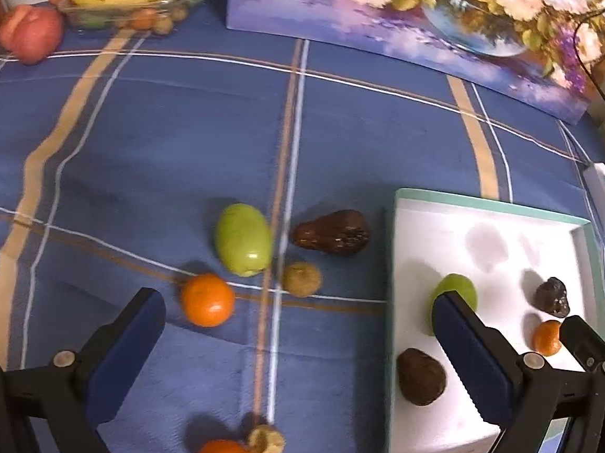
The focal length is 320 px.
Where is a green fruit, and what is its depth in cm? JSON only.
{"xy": [242, 233], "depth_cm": 20.4}
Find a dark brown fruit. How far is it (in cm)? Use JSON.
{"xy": [341, 233], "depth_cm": 22.3}
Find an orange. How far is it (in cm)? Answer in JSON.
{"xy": [207, 299], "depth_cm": 18.7}
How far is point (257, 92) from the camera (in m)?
0.298
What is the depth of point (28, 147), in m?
0.235
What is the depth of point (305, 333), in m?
0.210
